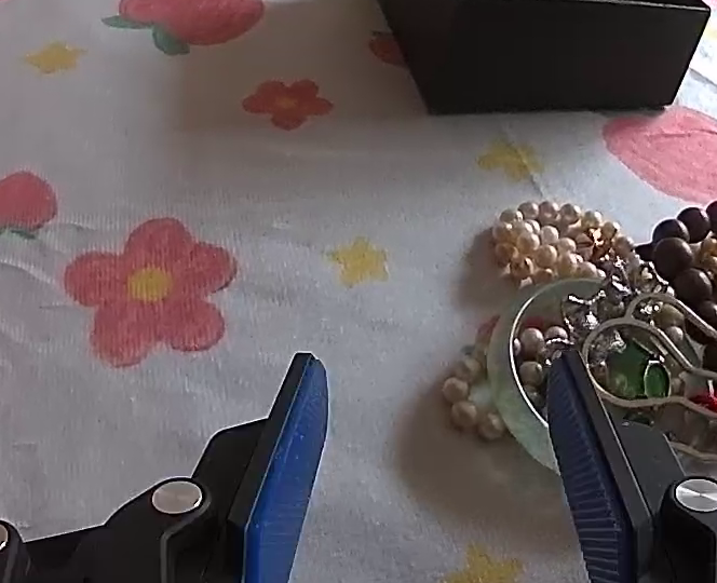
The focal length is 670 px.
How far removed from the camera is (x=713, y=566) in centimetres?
6.3

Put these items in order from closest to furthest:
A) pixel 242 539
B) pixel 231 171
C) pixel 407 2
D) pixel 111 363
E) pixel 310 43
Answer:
1. pixel 242 539
2. pixel 111 363
3. pixel 231 171
4. pixel 407 2
5. pixel 310 43

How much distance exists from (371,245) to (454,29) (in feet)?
0.289

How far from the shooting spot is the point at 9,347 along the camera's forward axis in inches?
7.12

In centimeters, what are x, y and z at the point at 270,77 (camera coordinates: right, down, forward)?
(-3.9, -9.1, 27.4)

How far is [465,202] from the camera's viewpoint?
23.5 cm

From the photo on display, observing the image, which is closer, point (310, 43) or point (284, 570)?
point (284, 570)

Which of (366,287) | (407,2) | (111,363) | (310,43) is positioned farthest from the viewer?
(310,43)

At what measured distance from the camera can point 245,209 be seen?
223mm

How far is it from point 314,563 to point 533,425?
2.76 inches

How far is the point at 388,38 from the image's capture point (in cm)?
30.1

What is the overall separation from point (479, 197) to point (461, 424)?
0.306 feet

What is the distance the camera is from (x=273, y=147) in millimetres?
245

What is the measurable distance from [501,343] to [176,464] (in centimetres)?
9.8

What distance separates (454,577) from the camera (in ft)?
0.499

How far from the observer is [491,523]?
0.531 ft

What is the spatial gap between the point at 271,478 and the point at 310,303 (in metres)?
0.114

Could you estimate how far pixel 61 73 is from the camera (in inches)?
10.45

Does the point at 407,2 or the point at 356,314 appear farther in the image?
the point at 407,2

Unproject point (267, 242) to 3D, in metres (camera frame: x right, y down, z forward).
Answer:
(-0.030, -0.016, 0.216)

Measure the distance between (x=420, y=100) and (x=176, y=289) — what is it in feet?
0.443

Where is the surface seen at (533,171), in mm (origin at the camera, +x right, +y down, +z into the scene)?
(68, -46, 249)

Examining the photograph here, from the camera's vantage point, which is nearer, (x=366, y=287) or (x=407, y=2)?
(x=366, y=287)
